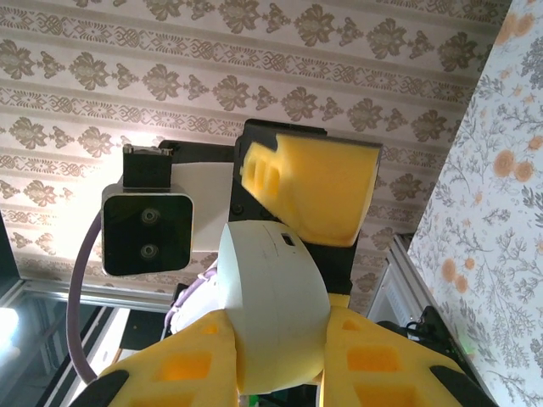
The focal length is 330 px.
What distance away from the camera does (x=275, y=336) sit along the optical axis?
0.266 feet

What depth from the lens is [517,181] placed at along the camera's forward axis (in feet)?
1.484

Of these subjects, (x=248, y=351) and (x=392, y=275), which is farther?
(x=392, y=275)

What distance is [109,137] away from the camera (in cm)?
68.8

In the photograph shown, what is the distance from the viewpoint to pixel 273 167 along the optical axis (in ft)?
0.377

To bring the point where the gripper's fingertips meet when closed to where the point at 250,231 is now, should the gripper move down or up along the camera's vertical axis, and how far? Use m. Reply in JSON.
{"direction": "up", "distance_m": 0.027}

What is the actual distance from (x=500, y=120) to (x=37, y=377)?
4.463 metres

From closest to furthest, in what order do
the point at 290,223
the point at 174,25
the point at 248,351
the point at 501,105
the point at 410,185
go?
1. the point at 248,351
2. the point at 290,223
3. the point at 501,105
4. the point at 174,25
5. the point at 410,185

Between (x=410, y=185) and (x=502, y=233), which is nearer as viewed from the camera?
(x=502, y=233)

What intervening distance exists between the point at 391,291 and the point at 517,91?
0.484 meters

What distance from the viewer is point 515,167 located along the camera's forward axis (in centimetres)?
46.1

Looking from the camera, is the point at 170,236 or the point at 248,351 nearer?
the point at 248,351

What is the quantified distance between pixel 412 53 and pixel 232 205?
0.596 metres

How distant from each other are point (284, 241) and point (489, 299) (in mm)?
503

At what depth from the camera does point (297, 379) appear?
0.087 metres

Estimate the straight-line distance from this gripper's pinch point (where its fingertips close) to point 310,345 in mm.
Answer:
12

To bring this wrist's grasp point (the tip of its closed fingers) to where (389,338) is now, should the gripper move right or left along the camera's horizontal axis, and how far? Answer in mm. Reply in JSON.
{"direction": "right", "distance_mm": 25}

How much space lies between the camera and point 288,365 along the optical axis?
83 millimetres

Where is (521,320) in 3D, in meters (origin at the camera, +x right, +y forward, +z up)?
(0.315, 0.417, -0.149)

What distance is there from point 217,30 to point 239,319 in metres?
0.625

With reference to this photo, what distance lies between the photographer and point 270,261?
91mm

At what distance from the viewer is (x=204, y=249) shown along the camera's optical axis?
182mm

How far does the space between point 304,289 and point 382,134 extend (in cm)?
66.0

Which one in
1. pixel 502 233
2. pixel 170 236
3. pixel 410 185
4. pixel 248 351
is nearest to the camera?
pixel 248 351

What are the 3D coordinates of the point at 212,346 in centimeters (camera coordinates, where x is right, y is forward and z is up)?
(-1.3, 7.2, -3.1)

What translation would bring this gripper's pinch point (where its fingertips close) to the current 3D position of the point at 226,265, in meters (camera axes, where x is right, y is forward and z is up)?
(-0.016, 0.007, 0.017)

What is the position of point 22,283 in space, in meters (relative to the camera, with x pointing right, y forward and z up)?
(-0.656, 0.854, -0.210)
